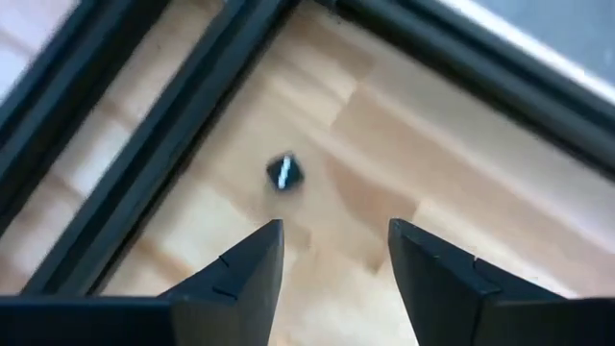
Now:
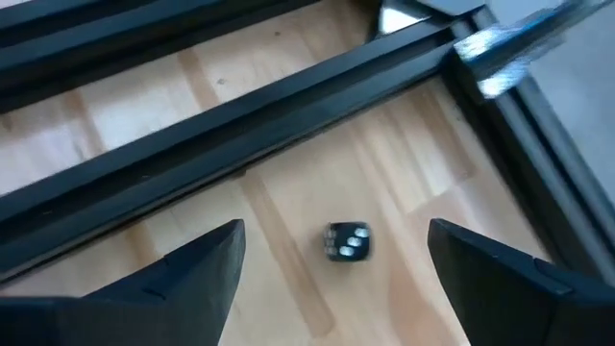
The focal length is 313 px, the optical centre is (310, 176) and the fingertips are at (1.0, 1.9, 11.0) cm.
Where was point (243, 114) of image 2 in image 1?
[155, 125]
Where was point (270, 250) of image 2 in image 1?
[237, 209]
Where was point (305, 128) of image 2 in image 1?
[203, 110]
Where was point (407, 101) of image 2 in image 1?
[289, 36]
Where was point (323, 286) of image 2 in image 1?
[288, 213]
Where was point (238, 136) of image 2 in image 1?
[161, 143]
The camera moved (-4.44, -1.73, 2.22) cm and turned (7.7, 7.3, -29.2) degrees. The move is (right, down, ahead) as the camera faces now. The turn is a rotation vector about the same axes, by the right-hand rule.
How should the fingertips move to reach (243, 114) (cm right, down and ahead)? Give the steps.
In image 1: (155, 125)
Lens distortion: small
With the camera's turn undone = (155, 125) rotated by (-7.7, -7.3, 29.2) degrees = (146, 82)
Disparity in x = 146 - 243 = -97 px
Pixels from centre = 146 - 310 = -164 px
Depth = (focal length × move right - pixels from centre × move ahead) / disparity = (313 × (-4.44) - (-164) × 2.22) / (-97) = (-1389.72 - (-364.08)) / (-97) = -1025.64 / (-97) = 10.6 cm
Right of the camera = (x - centre x) × depth / focal length = (243 - 310) × 10.6 / 313 = -2.3 cm
Down from the camera = (y - centre y) × depth / focal length = (114 - 176) × 10.6 / 313 = -2.1 cm
Offset = (right, down, depth) - fingertips = (-2.3, -2.1, 10.6) - (1.0, 1.9, 11.0) = (-3.3, -4.0, -0.4) cm
Between the fingers? no
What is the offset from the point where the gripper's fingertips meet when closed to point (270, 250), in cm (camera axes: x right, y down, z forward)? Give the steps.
In image 1: (237, 209)
Lens distortion: small
With the camera's turn undone = (237, 209) rotated by (-7.7, -7.3, 29.2) degrees = (175, 200)
Disparity in x = 175 - 270 = -95 px
Pixels from centre = 175 - 310 = -135 px
Depth = (focal length × move right - pixels from centre × move ahead) / disparity = (313 × (-4.44) - (-135) × 2.22) / (-95) = (-1389.72 - (-299.7)) / (-95) = -1090.02 / (-95) = 11.5 cm
Right of the camera = (x - centre x) × depth / focal length = (270 - 310) × 11.5 / 313 = -1.5 cm
Down from the camera = (y - centre y) × depth / focal length = (250 - 176) × 11.5 / 313 = 2.7 cm
Offset = (right, down, depth) - fingertips = (-1.5, 2.7, 11.5) - (1.0, 1.9, 11.0) = (-2.5, 0.8, 0.5) cm
Between the fingers? maybe
